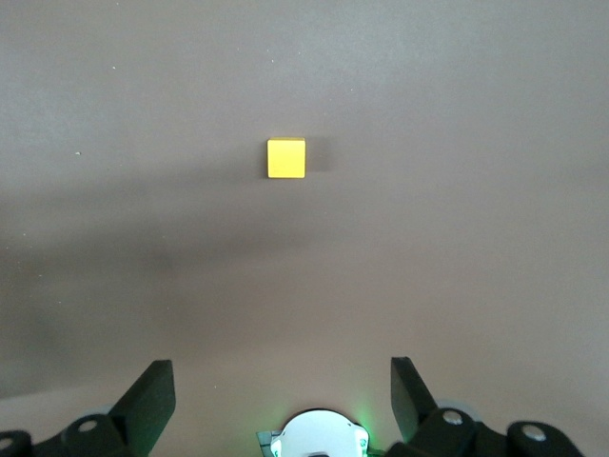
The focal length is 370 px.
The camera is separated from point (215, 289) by 0.600 meters.
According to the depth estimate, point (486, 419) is 0.704 meters from the camera.
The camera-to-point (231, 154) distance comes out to 0.529 meters.
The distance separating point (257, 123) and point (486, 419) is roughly 0.688 meters.
